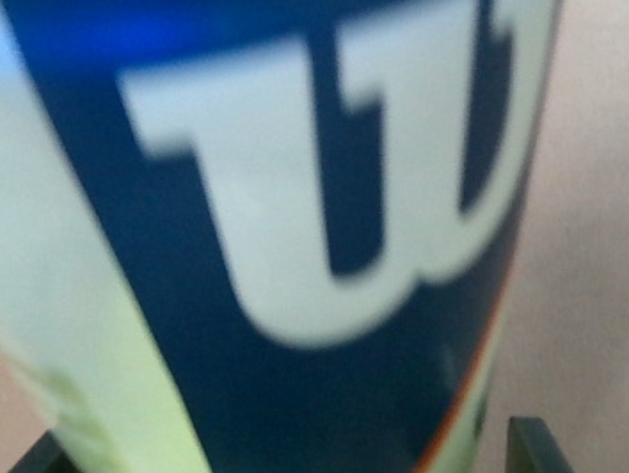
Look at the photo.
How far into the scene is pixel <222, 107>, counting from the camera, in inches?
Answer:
2.5 in
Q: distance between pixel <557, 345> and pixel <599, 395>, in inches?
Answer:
0.9 in
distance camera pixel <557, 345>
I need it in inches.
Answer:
9.6 in
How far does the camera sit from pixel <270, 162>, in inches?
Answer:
2.6 in
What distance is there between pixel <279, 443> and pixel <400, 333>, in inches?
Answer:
0.7 in
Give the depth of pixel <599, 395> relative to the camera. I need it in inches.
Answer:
9.0 in
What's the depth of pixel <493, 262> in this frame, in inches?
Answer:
6.2 in
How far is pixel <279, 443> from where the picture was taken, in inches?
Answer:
3.2 in
